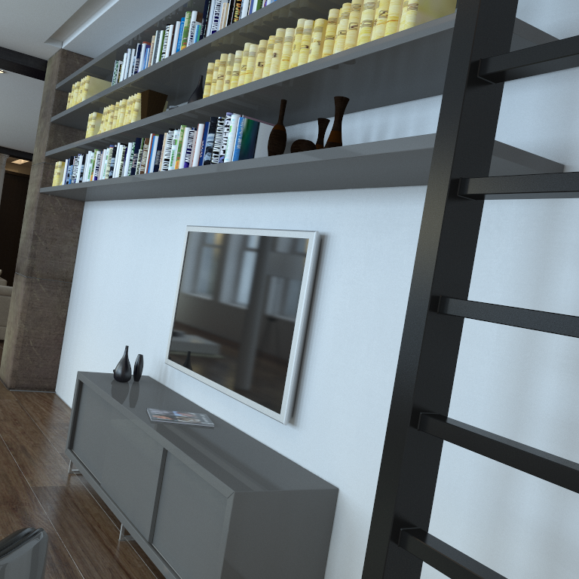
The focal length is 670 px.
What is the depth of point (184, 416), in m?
3.206
